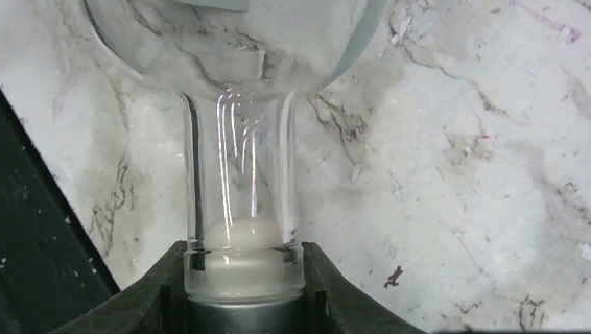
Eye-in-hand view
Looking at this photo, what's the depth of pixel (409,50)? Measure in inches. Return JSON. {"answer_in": 6.9}
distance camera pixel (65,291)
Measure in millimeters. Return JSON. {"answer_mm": 180}
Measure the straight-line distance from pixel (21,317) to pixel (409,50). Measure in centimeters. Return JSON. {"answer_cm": 19.1}
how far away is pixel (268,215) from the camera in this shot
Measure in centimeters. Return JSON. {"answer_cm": 13.4}
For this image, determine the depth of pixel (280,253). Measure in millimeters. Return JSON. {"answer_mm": 115}
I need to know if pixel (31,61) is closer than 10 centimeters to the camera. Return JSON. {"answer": false}
